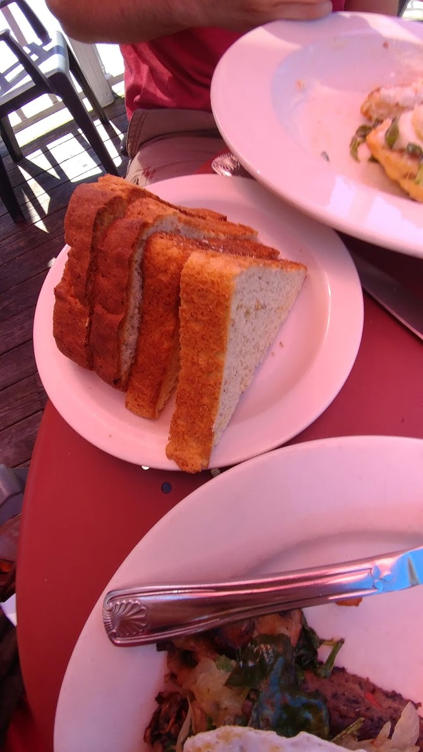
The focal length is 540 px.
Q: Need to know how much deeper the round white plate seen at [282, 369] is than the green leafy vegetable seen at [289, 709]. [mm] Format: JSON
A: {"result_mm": 90}
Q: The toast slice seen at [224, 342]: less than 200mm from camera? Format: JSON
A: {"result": false}
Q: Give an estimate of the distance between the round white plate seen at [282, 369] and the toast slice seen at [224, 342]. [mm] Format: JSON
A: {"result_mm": 51}
